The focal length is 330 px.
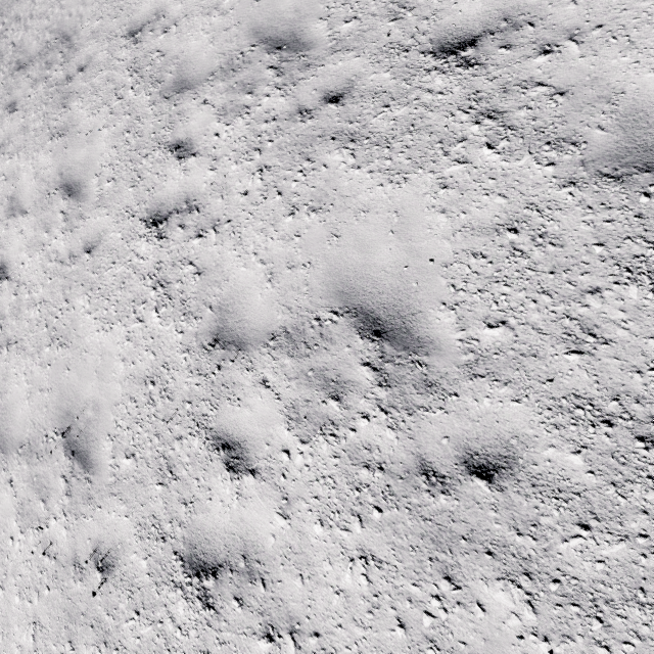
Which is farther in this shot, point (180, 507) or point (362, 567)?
point (180, 507)

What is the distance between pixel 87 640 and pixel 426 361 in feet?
15.0

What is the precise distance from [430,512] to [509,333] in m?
1.56

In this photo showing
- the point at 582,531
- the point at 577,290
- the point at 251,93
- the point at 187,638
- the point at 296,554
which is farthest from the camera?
the point at 251,93

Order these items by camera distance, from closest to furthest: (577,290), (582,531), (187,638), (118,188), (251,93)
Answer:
1. (582,531)
2. (577,290)
3. (187,638)
4. (251,93)
5. (118,188)

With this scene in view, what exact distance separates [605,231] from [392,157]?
2005 millimetres

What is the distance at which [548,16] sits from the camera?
10.5 feet

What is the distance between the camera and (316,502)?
289cm

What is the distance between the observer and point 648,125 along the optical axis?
106 inches

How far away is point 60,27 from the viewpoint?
7078 mm

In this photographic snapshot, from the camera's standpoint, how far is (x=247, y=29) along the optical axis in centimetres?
470

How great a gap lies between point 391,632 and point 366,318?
8.12 ft

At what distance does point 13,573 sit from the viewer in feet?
13.3

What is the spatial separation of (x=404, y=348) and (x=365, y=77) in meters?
3.22

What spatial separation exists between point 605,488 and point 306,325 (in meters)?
2.64

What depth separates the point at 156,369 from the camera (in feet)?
12.9

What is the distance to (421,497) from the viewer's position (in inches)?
103

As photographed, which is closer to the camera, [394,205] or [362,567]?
[362,567]

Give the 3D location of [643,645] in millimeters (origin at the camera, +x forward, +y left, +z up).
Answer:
(2035, -1968, -1981)

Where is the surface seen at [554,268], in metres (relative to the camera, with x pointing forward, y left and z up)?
(2.68, -1.86, 0.48)

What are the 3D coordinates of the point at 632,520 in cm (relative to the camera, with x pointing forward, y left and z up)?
(219, -204, -129)

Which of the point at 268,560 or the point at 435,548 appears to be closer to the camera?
the point at 435,548

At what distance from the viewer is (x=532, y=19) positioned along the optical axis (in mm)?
3262
